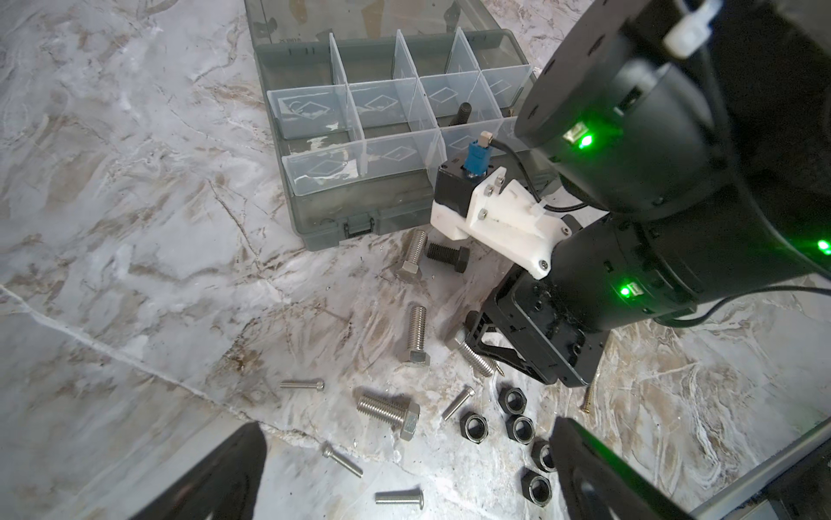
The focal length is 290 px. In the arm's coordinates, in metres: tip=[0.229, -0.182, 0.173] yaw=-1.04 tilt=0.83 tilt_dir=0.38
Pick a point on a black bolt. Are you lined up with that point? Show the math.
Black bolt: at (457, 257)
Going straight down, the gripper lands at: (374, 412)
Gap right in the image ≈ 0.076 m
Gap up in the image ≈ 0.130 m
Image right, in the arm's axes = (cos(yaw), sin(yaw)) = (cos(-1.04), sin(-1.04)) = (0.506, -0.862)
Image up, in the arm's axes = (-sin(yaw), cos(yaw)) = (0.862, 0.506)
Move = gap right · image right + gap up · image up = 0.076 · (0.506, -0.862) + 0.130 · (0.862, 0.506) = (0.151, 0.000) m
Goal = tip + move = (0.229, -0.182) + (0.151, 0.000) = (0.380, -0.182) m
Distance to move = √(0.151² + 0.000²) = 0.151 m
Lined up (within 0.02 m)? 0.151 ≥ 0.02, so no
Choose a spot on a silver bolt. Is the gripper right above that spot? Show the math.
Silver bolt: at (330, 453)
Going straight down, the gripper lands at: (374, 412)
Gap right in the image ≈ -0.034 m
Gap up in the image ≈ -0.028 m
Image right, in the arm's axes = (cos(yaw), sin(yaw)) = (cos(-1.04), sin(-1.04)) = (0.506, -0.862)
Image up, in the arm's axes = (-sin(yaw), cos(yaw)) = (0.862, 0.506)
Move = gap right · image right + gap up · image up = -0.034 · (0.506, -0.862) + (-0.028) · (0.862, 0.506) = (-0.041, 0.015) m
Goal = tip + move = (0.229, -0.182) + (-0.041, 0.015) = (0.188, -0.167) m
Distance to move = √((-0.041)² + 0.015²) = 0.044 m
Lined up (within 0.02 m)? 0.044 ≥ 0.02, so no
